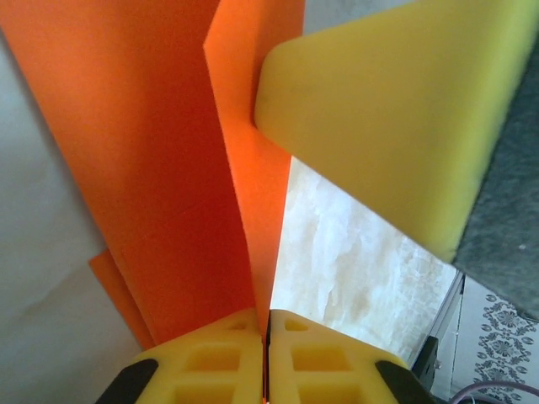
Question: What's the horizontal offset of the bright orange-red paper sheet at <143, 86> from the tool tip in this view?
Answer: left: 2.7 cm

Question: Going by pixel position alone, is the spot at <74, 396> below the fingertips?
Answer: yes

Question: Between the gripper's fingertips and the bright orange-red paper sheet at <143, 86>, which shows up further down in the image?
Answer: the gripper's fingertips

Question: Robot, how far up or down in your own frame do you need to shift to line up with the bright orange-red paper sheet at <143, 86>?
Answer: up: 6.4 cm

